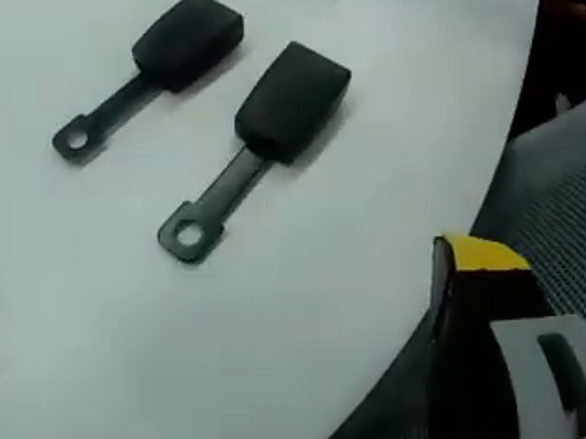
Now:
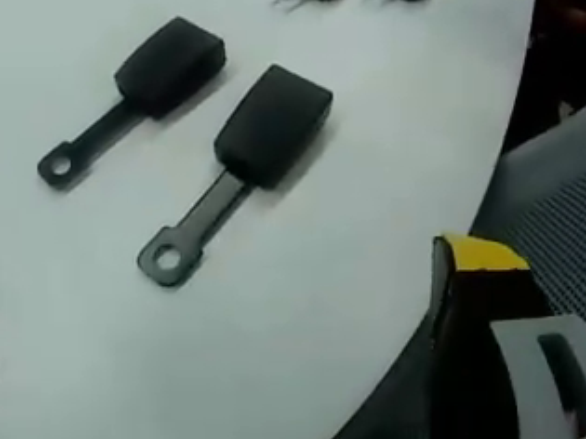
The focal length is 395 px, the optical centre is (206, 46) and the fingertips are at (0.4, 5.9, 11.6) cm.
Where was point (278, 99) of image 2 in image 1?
[298, 76]
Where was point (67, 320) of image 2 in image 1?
[84, 297]
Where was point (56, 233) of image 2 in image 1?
[71, 208]
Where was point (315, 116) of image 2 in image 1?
[333, 94]
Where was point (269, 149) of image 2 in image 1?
[289, 125]
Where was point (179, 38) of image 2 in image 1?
[198, 12]
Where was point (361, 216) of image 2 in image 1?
[376, 193]
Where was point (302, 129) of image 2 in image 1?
[321, 106]
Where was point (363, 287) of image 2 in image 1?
[378, 263]
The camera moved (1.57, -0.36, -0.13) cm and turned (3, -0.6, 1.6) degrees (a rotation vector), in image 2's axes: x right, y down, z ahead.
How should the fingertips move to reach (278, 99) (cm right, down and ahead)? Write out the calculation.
Match in image 1: (298, 76)
Lens distortion: small
Corrected for the turn = (298, 76) rotated by (-3, 0.6, -1.6) degrees = (304, 94)
Parallax in x = 304 - 278 = 26 px
Pixels from centre = 304 - 206 = 98 px
Depth = (focal length * move right - pixels from centre * move ahead) / parallax = (395 * 1.57 - 98 * (-0.13)) / 26 = (620.15 - (-12.74)) / 26 = 632.89 / 26 = 24.3 cm
Right of the camera = (x - centre x) * depth / focal length = (278 - 206) * 24.3 / 395 = 4.4 cm
Down from the camera = (y - centre y) * depth / focal length = (99 - 46) * 24.3 / 395 = 3.3 cm
Offset = (right, down, depth) - fingertips = (4.4, 3.3, 24.3) - (0.4, 5.9, 11.6) = (4.0, -2.6, 12.7) cm
Between the fingers? no
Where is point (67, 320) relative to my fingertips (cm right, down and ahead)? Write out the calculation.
Match in image 1: (84, 297)
Lens distortion: too large to triangulate
Depth by eye ≈ 15.8 cm
Right of the camera ≈ -7.2 cm
Down from the camera ≈ 14.1 cm
Offset = (right, down, depth) - fingertips = (-7.2, 14.1, 15.8) - (0.4, 5.9, 11.6) = (-7.6, 8.2, 4.2) cm
Between the fingers? no
